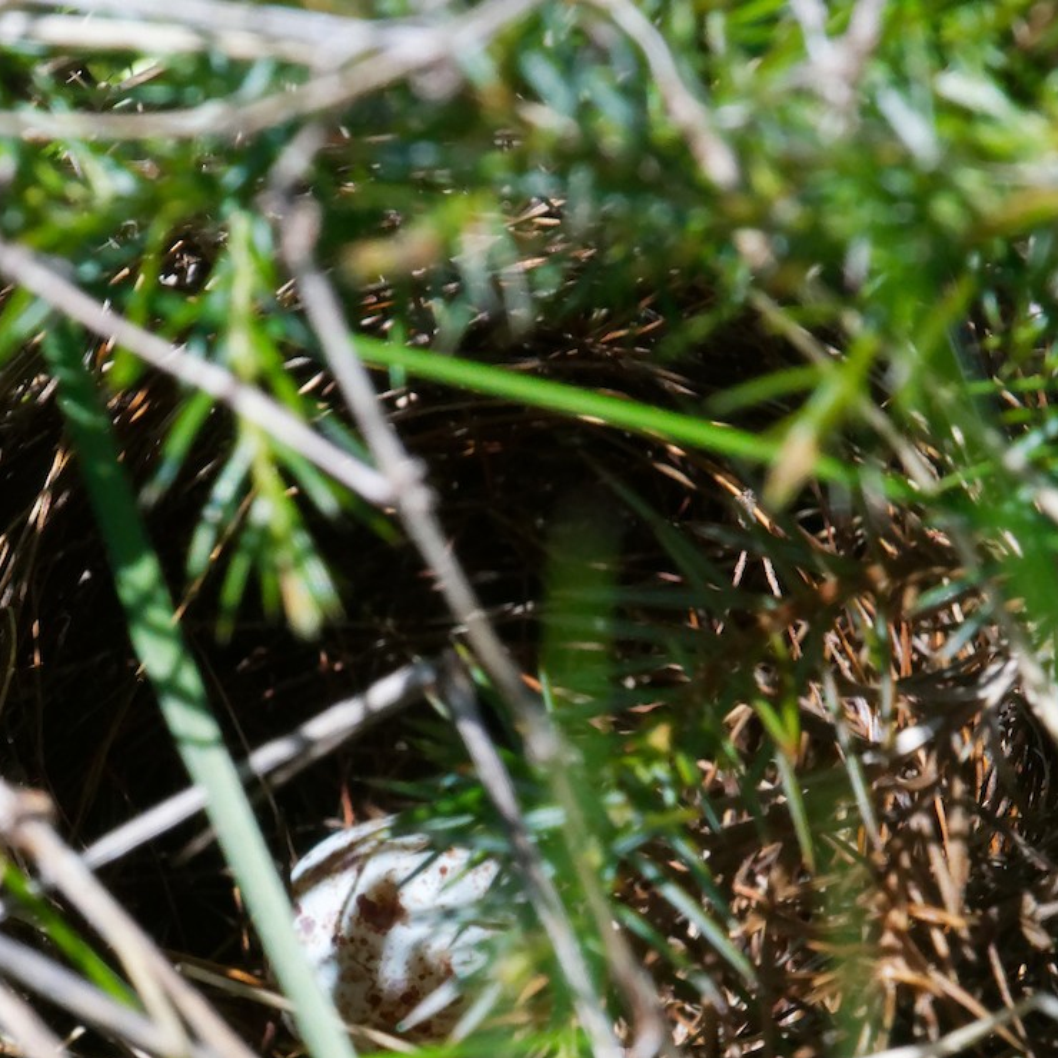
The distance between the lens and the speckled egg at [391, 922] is 16.6 cm.
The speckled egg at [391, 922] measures 1.4 cm across.
